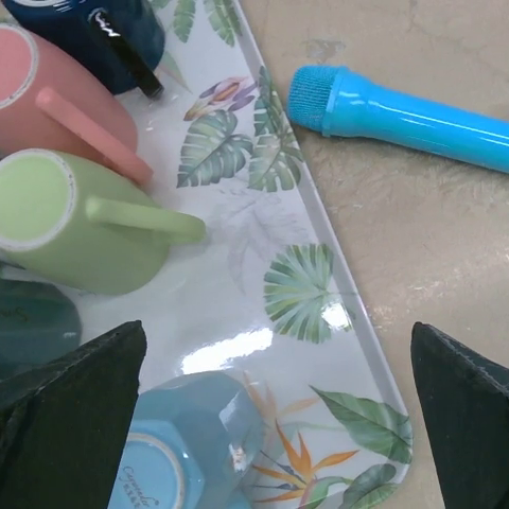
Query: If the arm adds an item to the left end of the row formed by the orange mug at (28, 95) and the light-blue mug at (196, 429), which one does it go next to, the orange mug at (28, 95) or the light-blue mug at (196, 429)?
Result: the orange mug
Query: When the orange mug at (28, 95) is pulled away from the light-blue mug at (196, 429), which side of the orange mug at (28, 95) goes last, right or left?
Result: right
